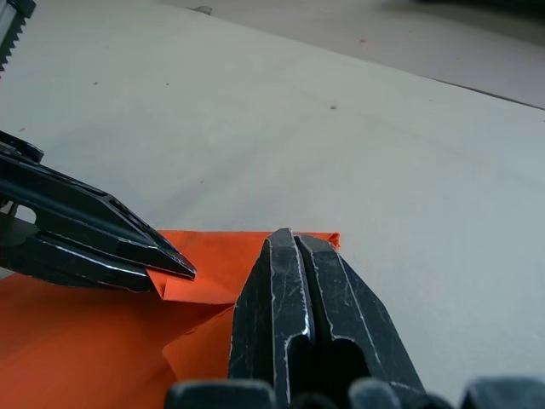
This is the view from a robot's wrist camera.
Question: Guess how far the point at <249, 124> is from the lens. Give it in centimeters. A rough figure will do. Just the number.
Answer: 20

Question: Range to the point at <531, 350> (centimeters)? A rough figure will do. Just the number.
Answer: 10

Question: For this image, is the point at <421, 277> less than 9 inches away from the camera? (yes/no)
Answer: yes

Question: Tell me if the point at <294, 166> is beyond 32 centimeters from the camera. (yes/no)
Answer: no

